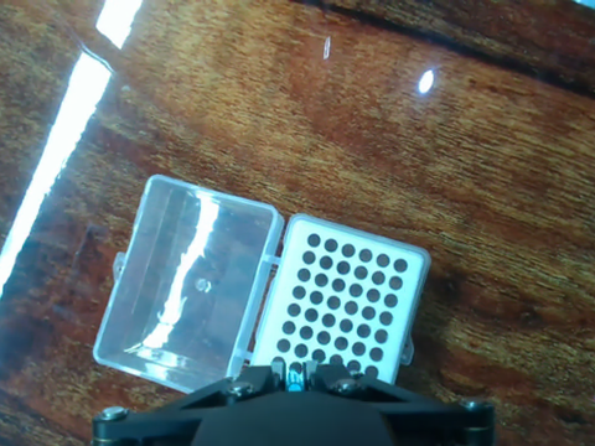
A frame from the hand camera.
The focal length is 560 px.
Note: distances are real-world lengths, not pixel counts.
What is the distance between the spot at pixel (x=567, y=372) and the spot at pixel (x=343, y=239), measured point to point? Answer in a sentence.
My estimate is 18.1 cm.
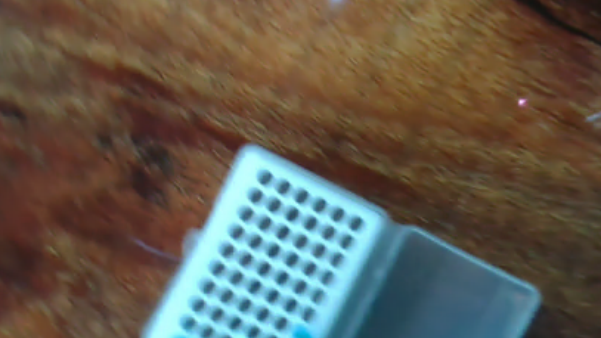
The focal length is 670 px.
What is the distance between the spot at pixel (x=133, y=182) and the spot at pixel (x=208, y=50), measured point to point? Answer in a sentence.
My estimate is 9.0 cm.
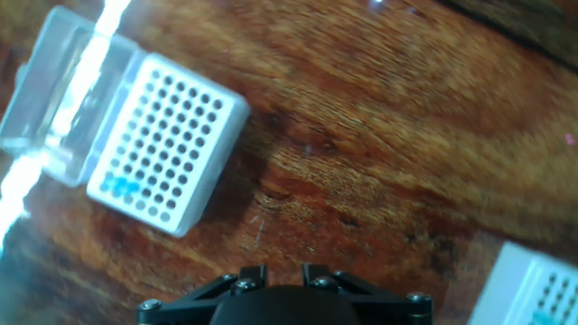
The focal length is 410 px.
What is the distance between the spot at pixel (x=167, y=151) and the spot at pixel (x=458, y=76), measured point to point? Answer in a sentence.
My estimate is 25.5 cm.
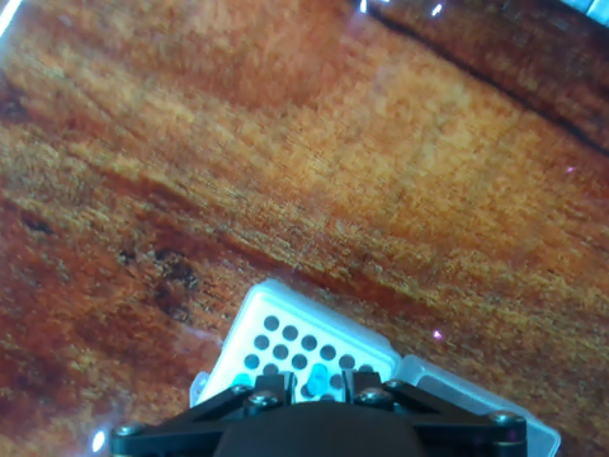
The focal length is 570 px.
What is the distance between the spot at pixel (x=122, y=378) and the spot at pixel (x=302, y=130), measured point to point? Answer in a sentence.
My estimate is 18.1 cm.
